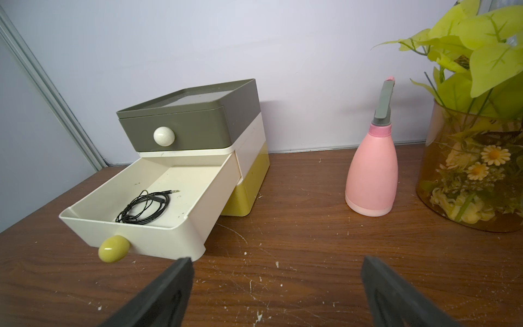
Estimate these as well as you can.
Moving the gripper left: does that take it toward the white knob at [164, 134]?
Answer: yes
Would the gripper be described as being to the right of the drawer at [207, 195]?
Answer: yes
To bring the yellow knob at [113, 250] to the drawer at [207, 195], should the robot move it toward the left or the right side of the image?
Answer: right
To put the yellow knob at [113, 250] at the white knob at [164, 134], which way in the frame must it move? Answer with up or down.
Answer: up
